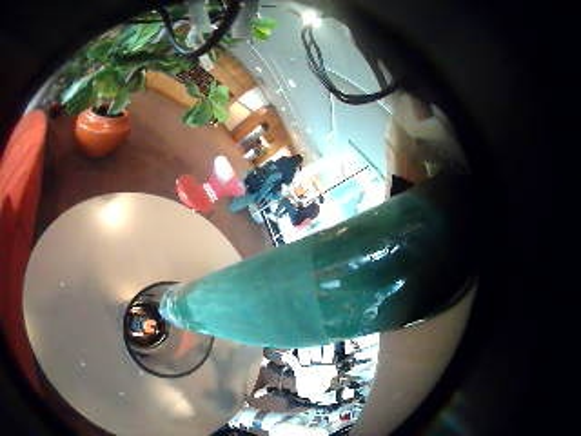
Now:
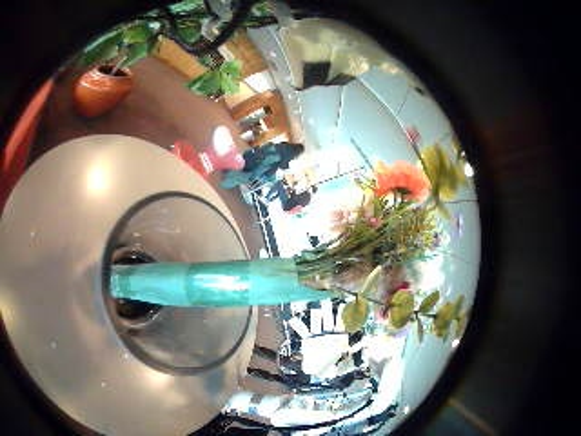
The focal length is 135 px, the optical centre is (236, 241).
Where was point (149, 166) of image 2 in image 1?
[152, 218]
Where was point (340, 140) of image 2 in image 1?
[339, 144]
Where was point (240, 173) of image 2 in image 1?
[245, 196]
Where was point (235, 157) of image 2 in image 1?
[235, 184]
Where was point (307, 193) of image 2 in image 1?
[314, 204]
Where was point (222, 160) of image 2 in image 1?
[224, 188]
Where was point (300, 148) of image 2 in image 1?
[300, 160]
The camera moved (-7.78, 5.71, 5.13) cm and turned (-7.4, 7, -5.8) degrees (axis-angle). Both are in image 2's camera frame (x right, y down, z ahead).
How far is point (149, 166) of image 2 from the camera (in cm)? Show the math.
In image 1: (152, 218)
Lens distortion: too large to triangulate
Depth by eye ≈ 32.8 cm
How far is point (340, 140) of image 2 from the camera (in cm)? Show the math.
In image 1: (339, 144)
Lens distortion: too large to triangulate
Depth by eye ≈ 265.2 cm
